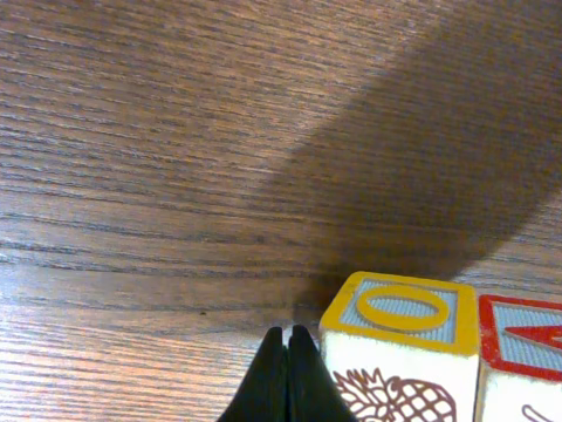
Depth check: which is nearer the camera, the surface at <434, 205> or the surface at <21, 38>?
Answer: surface at <21, 38>
please estimate depth for the surface at <100, 168>
In inches, please. Just the number.
Answer: 3.5
Tell me how far into the scene the surface at <292, 388> sits, measured from the camera. In inches, please. Just the number.
Answer: 2.6
Camera distance of the surface at <492, 211>? In inches, please. Just the number.
Answer: 4.1
Distance of the surface at <48, 395> relative to the surface at <100, 168>? In inches, please. Just the number.
Answer: 2.4
